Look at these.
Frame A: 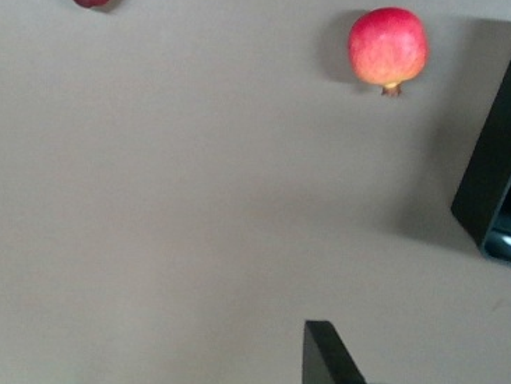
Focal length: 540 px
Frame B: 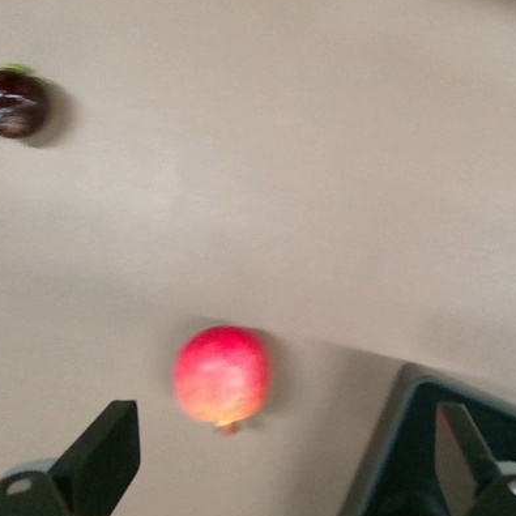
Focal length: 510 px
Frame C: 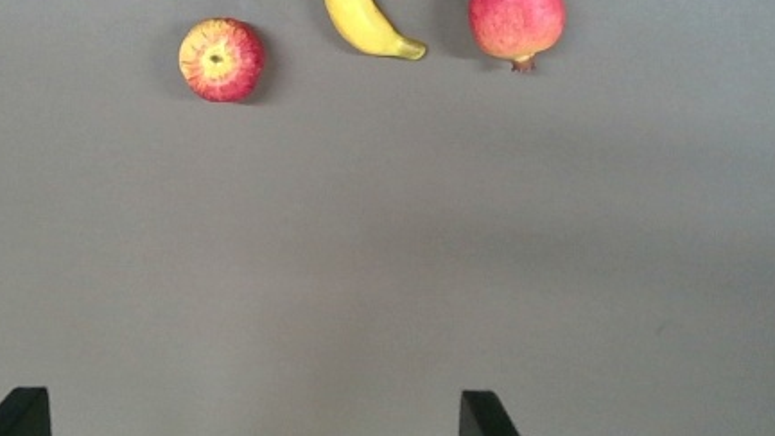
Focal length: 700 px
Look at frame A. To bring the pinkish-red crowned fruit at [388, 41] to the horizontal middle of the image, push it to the left.
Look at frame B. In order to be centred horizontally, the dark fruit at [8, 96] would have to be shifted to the right.
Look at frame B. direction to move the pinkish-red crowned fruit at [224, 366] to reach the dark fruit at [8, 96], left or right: left
